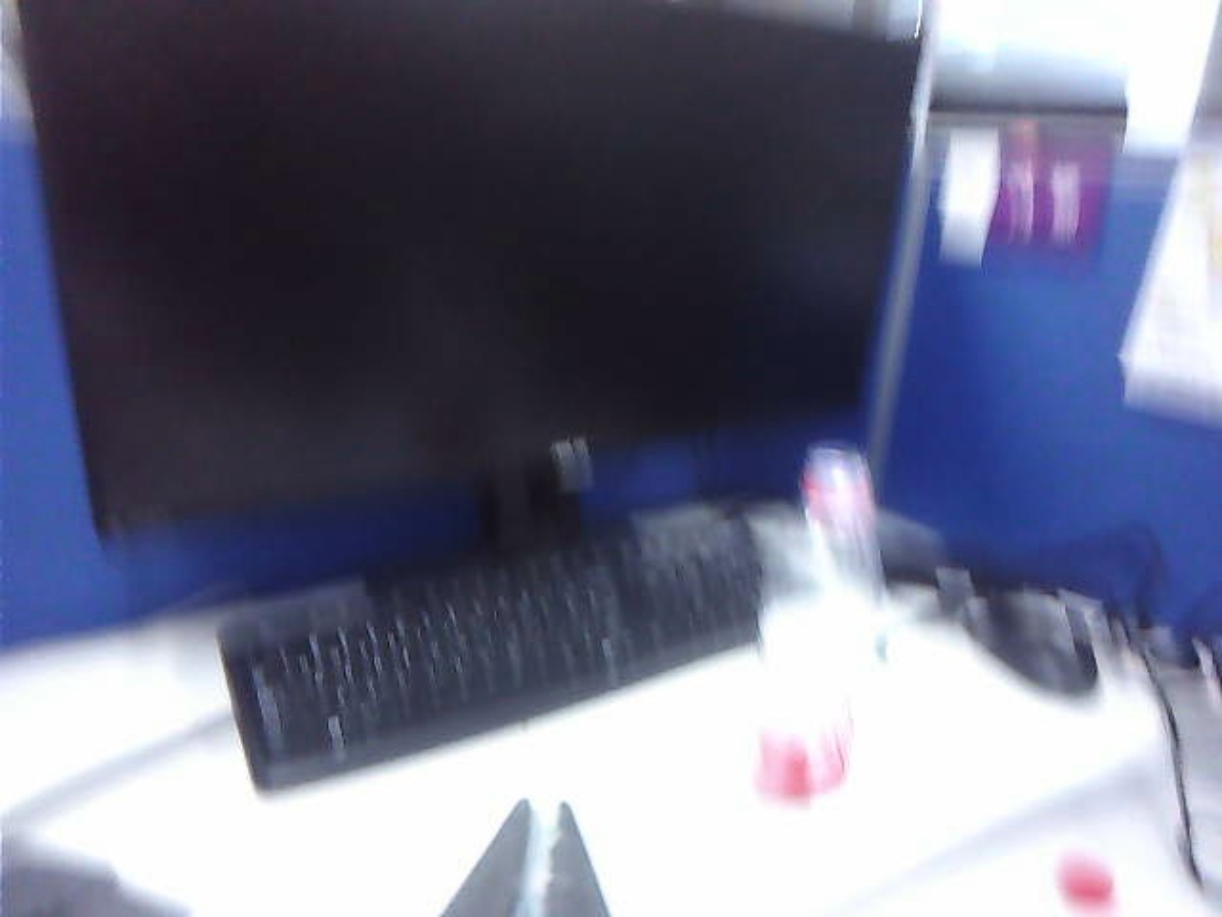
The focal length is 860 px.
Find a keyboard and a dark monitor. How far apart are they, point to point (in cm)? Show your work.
Keyboard: pixel (401, 667), depth ~ 56.9 cm
Dark monitor: pixel (379, 243), depth ~ 52.4 cm
Difference across the image ~ 26.6 cm
Depth difference = 56.9 - 52.4 = 4.5 cm
Straight-line distance = sqrt(difference across the image**2 + depth difference**2) = sqrt(26.6**2 + 4.5**2) = 27.0 cm
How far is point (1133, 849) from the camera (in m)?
0.510
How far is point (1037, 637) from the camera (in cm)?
63.5
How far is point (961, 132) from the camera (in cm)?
89.1
